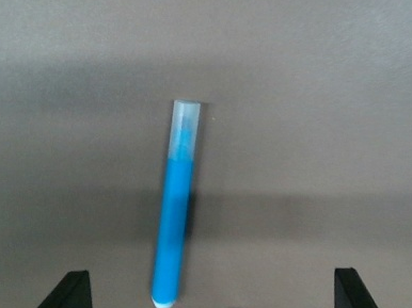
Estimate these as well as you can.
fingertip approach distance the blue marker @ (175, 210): 7.9 centimeters.
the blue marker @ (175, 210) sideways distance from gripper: Left 2.7 centimeters.
